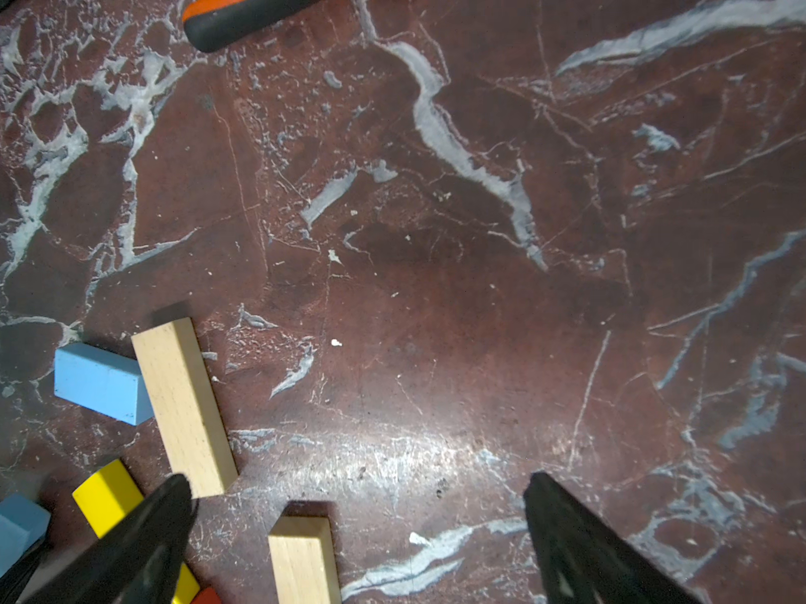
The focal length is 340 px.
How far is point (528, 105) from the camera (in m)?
0.140
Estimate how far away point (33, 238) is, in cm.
21.5
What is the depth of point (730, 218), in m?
0.127
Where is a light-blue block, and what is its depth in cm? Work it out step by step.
Position in the image: (97, 378)
Edges: (95, 410), (114, 354)
Size in pixels = √((114 − 95)² + (410 − 354)²) = 59 px
Real size ≈ 3.2 cm
Distance from the camera = focal length × real size / size in pixels = 340 × 3.2 / 59 = 18.4 cm
